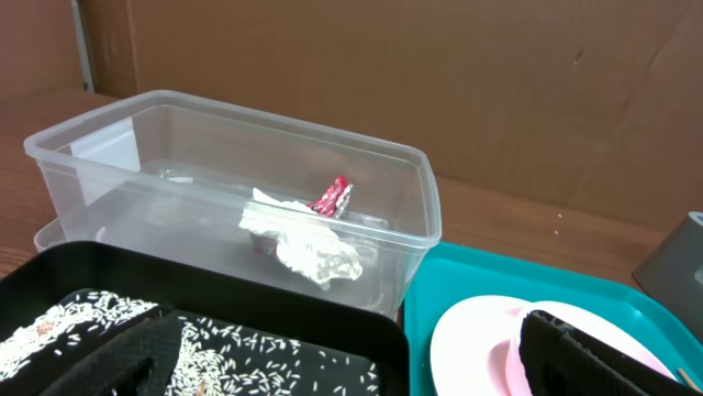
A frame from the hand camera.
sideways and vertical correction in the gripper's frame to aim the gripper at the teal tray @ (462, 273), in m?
right by 0.123 meters, then down by 0.177 meters
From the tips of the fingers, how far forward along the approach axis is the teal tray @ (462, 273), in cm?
25.0 centimeters
